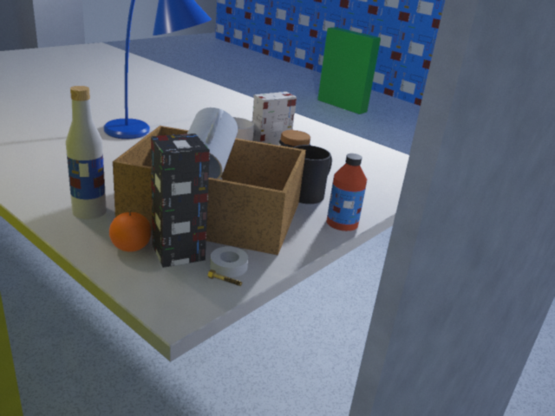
Question: Give me the depth of the surface at column 547, row 373. Round it.
Answer: 182 cm

Question: Measure how far the bottle near column 347, row 194 and the surface at column 547, row 373 are from each other. Round it.
Answer: 132 cm

Question: Say which is nearer to the lens: the mug near column 314, row 173 or the bolt near column 222, row 277.
Answer: the bolt

Question: how far away is the surface at column 221, row 236 from the bolt near column 222, row 277
Round it.
Answer: 11 cm

Question: Tell me the depth offset from the surface at column 221, row 236 to the surface at column 135, row 61. Round it.
Answer: 106 cm

Question: camera to the bottle near column 347, row 194 distance pls
Round it.
Answer: 97 cm

